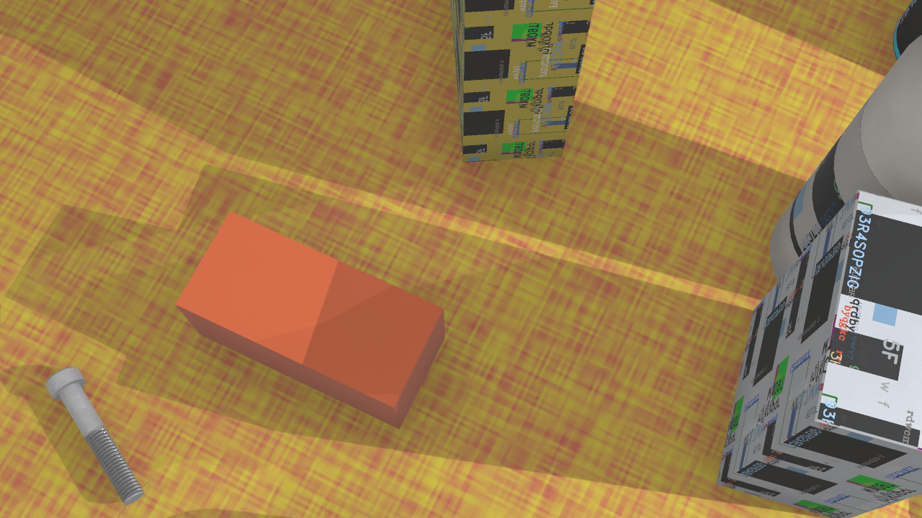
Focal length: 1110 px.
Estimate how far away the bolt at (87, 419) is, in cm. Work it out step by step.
True span: about 8.1 cm
Edge pixels: (58, 371), (135, 500)
Span in pixels = sqrt((135 - 58)^2 + (500 - 371)^2) = 150 px
Distance from the camera = focal length * true span / span in pixels = 1110 * 8.1 / 150 = 59.9 cm
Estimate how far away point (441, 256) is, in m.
0.627
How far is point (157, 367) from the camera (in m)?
0.606
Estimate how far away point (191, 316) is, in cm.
57.2
